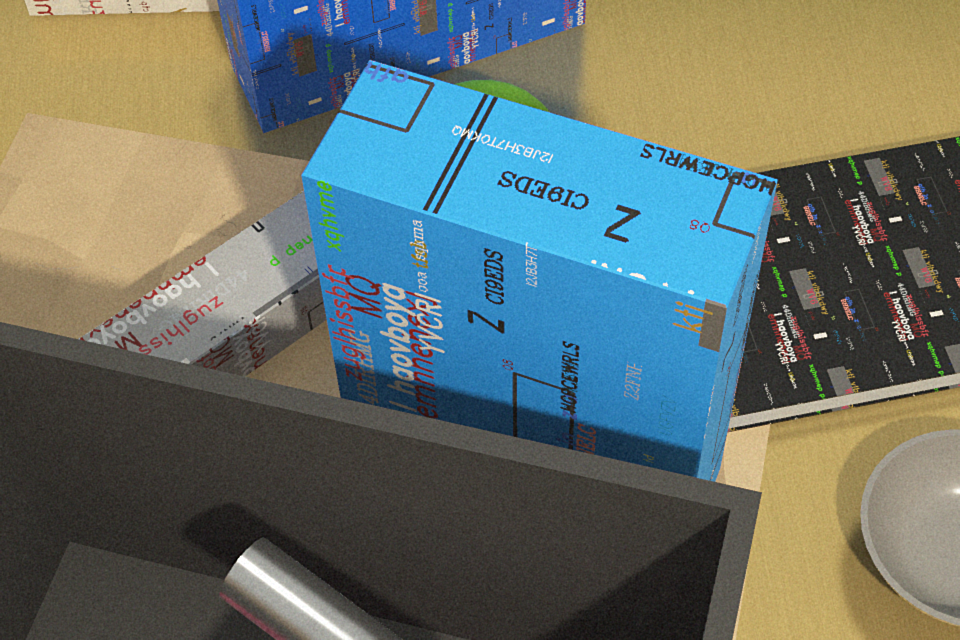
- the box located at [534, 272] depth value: 591 millimeters.
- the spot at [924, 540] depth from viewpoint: 744 millimeters.
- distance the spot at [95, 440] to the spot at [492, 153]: 196 millimeters.
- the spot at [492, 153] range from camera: 602 millimeters.
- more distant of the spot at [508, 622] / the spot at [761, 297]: The spot at [761, 297].
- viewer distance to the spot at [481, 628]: 709 millimeters.
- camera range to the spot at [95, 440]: 658 millimeters.
